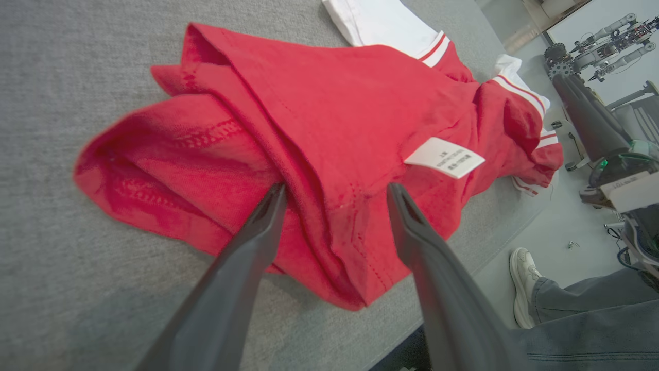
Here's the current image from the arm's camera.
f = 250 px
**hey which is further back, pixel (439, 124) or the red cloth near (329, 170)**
pixel (439, 124)

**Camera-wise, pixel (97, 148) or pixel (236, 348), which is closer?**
pixel (236, 348)

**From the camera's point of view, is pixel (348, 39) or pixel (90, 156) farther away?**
pixel (348, 39)

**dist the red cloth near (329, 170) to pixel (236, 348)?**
about 6.7 centimeters

